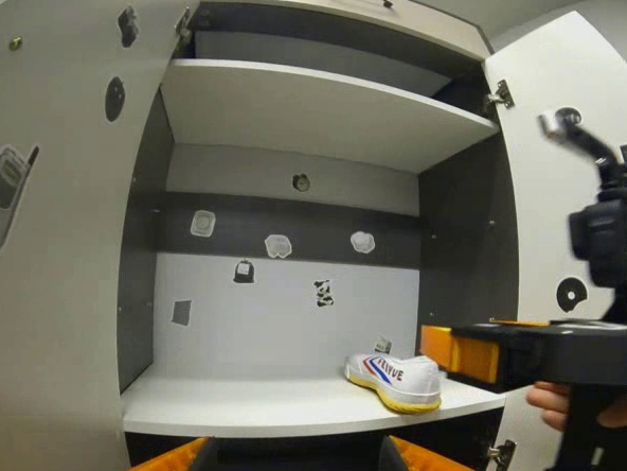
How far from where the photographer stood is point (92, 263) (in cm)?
19.8

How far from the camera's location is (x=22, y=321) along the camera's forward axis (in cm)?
10.9

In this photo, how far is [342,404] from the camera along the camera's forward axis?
331 millimetres

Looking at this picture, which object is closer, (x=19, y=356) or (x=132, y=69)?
(x=19, y=356)

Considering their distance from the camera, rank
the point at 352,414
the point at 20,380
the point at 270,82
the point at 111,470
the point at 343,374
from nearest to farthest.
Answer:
the point at 20,380 < the point at 111,470 < the point at 352,414 < the point at 270,82 < the point at 343,374

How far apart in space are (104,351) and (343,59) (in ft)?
1.941

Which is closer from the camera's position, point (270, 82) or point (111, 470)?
point (111, 470)

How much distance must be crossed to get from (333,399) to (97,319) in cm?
28.0

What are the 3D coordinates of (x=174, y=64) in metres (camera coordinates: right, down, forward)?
(-0.160, -0.243, 0.335)

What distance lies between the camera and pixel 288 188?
0.593 meters

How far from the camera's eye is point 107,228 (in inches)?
8.85

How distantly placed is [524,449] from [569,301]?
0.207 meters

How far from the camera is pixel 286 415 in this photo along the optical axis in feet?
0.953

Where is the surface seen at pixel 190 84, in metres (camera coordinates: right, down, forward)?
(-0.153, -0.229, 0.379)

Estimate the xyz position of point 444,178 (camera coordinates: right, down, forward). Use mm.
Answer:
(237, -125, 583)

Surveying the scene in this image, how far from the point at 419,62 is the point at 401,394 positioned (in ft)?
1.897

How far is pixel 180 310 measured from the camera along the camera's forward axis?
50.6 centimetres

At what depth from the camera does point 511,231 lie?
40.3cm

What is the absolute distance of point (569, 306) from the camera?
28.3 cm

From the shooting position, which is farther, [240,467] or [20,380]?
[240,467]

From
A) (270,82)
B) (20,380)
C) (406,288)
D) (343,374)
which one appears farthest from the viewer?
(406,288)

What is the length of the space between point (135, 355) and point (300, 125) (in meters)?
0.447

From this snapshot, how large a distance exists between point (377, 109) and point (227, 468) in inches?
25.92
